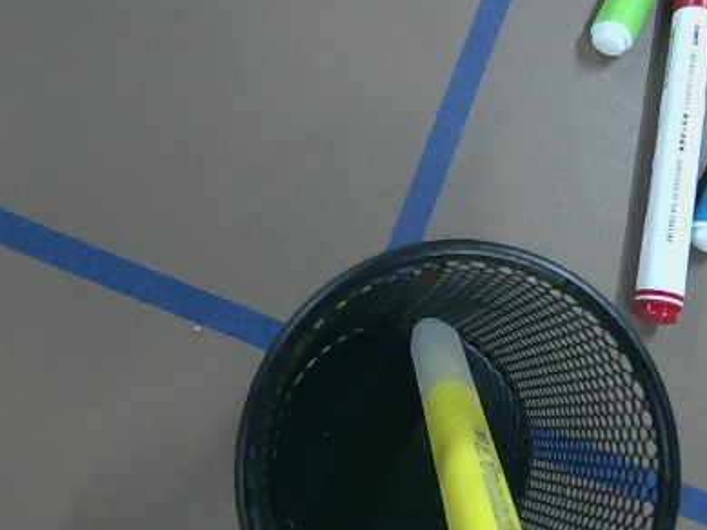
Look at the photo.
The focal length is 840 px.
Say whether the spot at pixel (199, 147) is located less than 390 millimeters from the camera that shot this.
yes
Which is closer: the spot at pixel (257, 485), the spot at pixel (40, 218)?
the spot at pixel (257, 485)
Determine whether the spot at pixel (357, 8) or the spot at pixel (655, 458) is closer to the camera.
the spot at pixel (655, 458)
